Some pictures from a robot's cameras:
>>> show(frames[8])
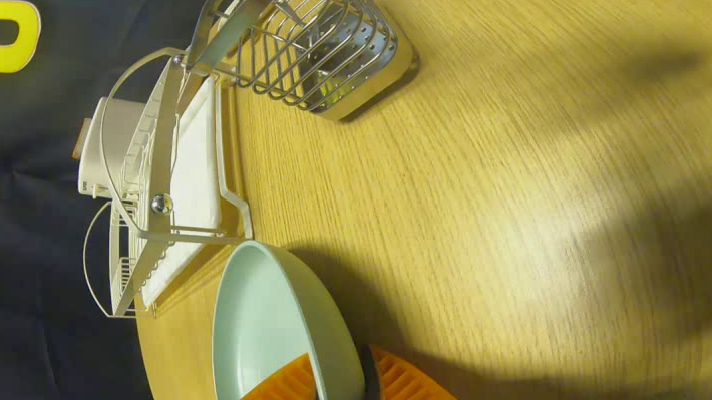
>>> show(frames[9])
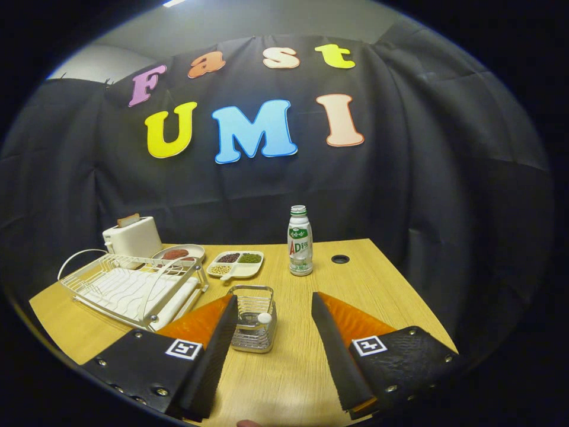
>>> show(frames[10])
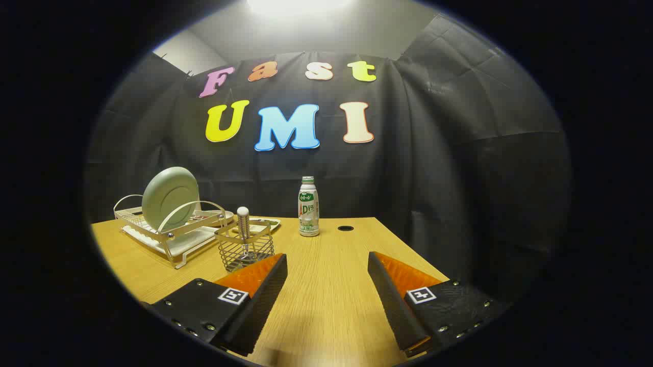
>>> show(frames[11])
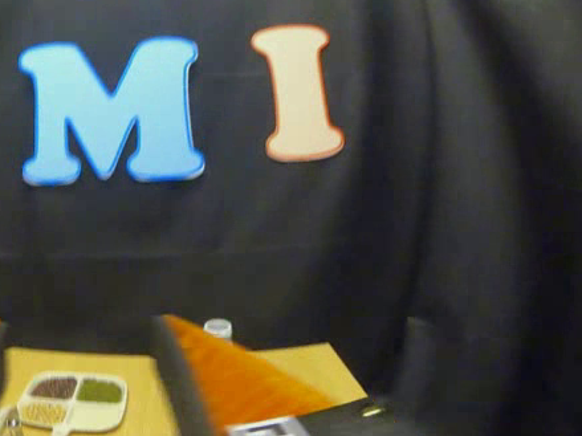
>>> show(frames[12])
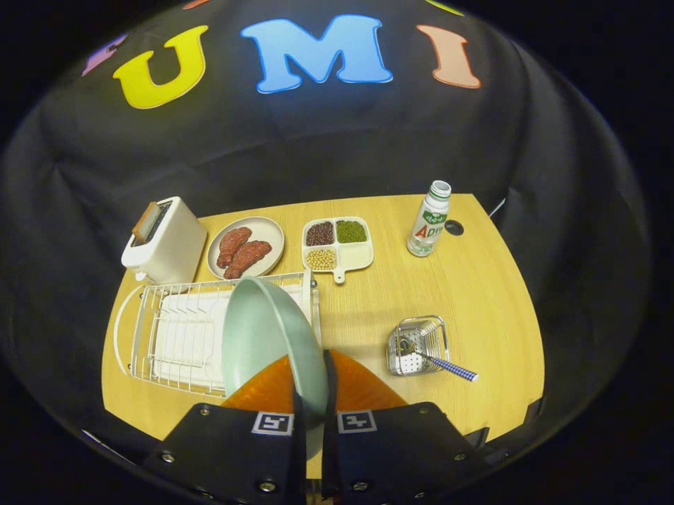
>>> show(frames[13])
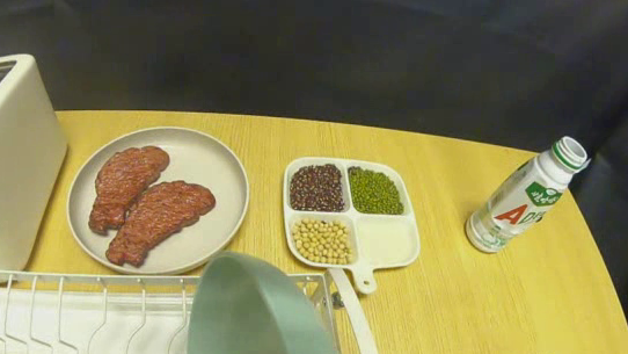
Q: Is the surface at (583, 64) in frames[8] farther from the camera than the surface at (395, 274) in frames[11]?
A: no
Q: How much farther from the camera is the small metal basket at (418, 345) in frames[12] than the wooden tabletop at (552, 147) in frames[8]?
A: 248mm
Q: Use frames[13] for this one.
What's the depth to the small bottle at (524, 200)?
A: ~375mm
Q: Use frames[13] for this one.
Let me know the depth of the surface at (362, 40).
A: ~548mm
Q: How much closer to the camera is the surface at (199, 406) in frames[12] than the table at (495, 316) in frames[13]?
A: 330mm
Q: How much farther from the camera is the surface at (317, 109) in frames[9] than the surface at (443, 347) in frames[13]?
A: 367mm
